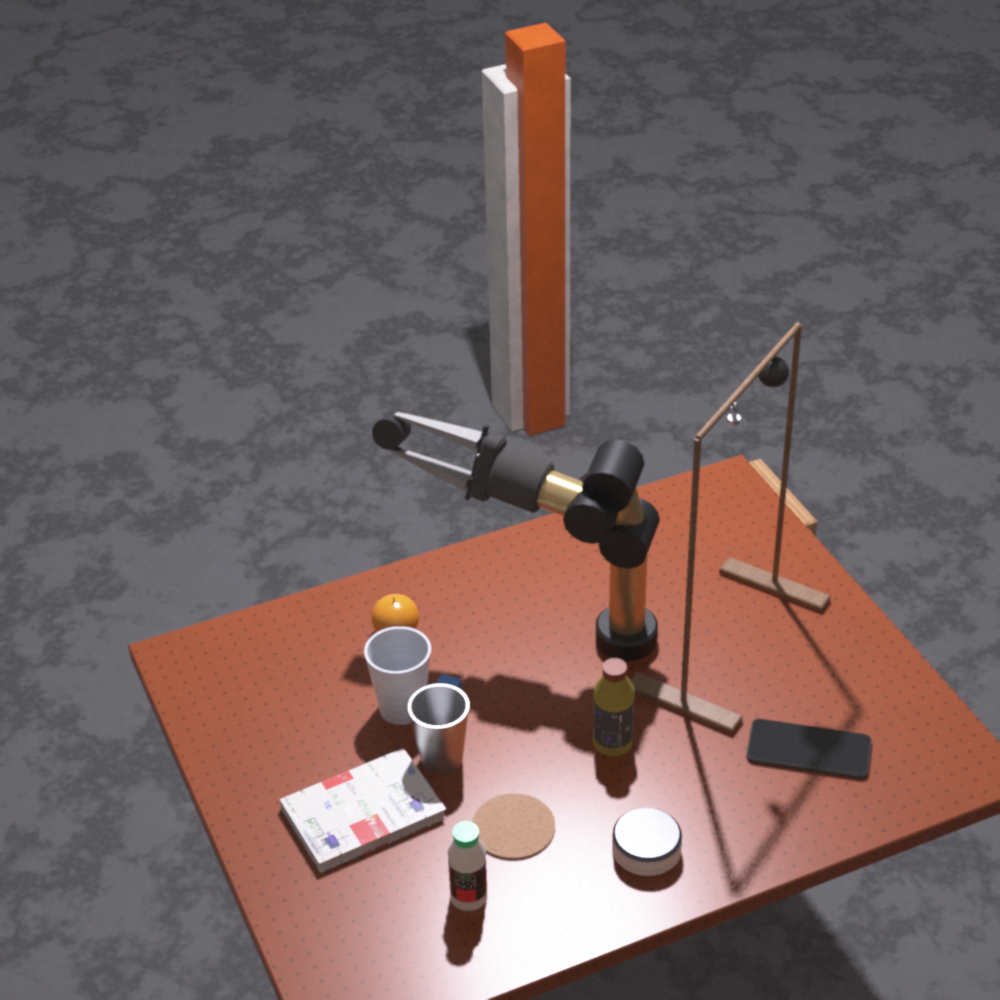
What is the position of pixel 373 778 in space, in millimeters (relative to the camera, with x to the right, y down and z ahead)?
(-161, 354, 2431)

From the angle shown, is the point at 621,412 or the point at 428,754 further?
the point at 621,412

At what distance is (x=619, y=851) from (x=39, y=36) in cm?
425.1

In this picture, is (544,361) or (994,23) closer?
(544,361)

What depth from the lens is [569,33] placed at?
18.903 ft

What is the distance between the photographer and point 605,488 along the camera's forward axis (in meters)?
2.431

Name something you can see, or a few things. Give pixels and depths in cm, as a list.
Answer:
- cup (439, 727): 238.4 cm

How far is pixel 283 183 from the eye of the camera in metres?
5.116

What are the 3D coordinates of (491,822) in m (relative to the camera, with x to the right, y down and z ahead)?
(-0.011, 0.402, 2.389)

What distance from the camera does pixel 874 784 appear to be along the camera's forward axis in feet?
7.967

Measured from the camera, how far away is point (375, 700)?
2.562m

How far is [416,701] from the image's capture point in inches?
95.82

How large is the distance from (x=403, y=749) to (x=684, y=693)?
14.84 inches

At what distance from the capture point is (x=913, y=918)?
3.207 metres

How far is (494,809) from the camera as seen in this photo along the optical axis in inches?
94.69

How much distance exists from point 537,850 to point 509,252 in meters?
1.860

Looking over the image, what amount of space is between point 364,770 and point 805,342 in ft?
7.714

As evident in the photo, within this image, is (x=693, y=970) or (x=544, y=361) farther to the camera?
(x=544, y=361)
